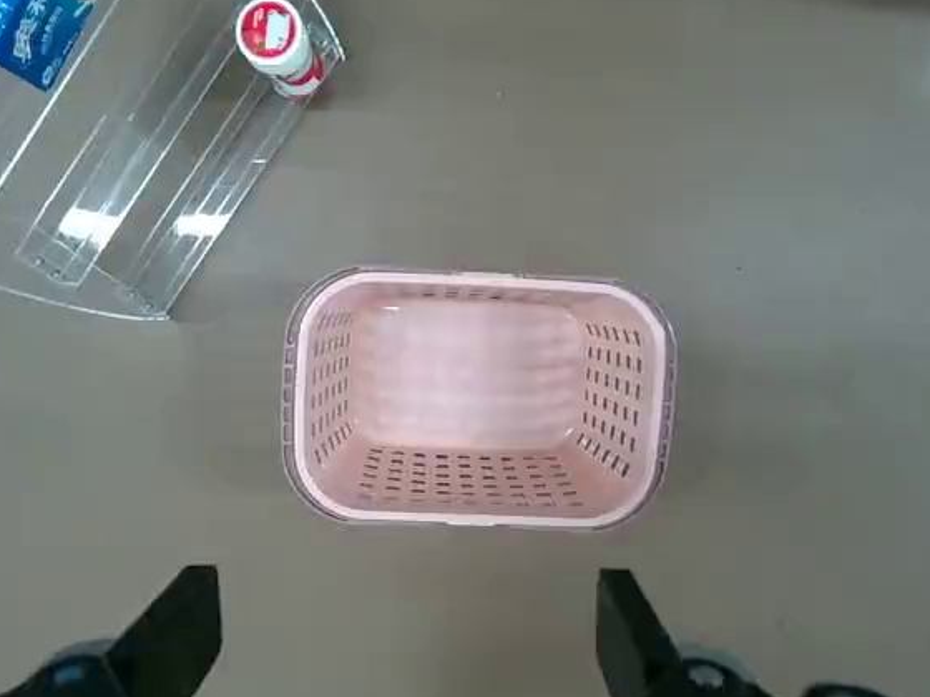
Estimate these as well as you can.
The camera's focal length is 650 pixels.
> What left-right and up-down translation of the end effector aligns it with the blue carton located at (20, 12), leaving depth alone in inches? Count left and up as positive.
+9.8, +9.2
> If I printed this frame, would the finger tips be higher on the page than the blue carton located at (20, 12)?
no
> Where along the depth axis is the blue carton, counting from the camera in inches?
15.0
